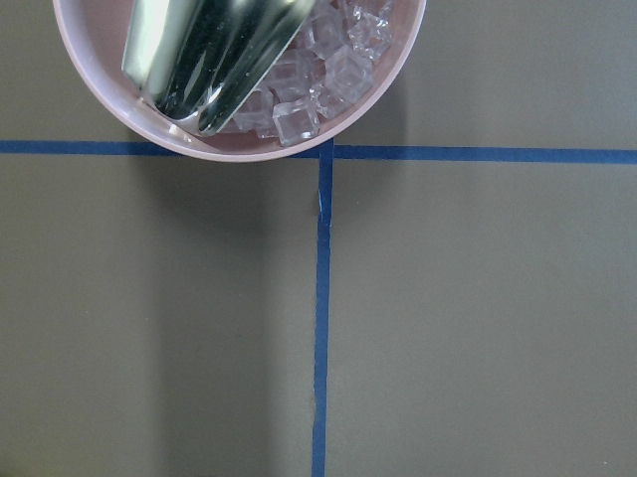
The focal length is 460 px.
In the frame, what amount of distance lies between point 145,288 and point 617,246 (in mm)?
350

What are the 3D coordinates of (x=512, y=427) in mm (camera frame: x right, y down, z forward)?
(144, 143, 343)

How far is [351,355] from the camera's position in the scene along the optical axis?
0.345m

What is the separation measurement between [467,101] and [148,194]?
0.244 meters

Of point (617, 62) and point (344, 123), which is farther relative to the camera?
point (617, 62)

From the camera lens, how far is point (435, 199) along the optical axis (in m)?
0.337

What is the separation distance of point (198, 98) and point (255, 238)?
0.111m

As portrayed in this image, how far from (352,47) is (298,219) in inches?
4.88

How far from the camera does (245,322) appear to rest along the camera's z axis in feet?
1.135

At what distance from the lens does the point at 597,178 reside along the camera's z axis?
333mm

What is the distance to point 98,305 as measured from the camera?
0.349m

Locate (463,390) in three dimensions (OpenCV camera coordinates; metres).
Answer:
(0.107, 0.114, 0.343)

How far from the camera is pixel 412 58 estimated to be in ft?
1.092

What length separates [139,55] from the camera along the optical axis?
0.878 feet

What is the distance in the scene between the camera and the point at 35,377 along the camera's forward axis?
354 mm

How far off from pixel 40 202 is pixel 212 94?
0.581ft

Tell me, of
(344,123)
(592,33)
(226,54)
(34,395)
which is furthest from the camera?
(34,395)

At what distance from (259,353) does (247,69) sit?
20.2 centimetres

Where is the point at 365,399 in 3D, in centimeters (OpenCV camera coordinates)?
(3.5, 12.3, 34.6)

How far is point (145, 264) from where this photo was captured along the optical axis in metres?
0.347

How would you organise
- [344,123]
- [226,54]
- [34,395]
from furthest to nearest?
[34,395]
[226,54]
[344,123]

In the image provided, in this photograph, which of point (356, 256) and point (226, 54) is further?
point (356, 256)

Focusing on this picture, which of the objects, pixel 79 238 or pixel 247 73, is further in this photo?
pixel 79 238
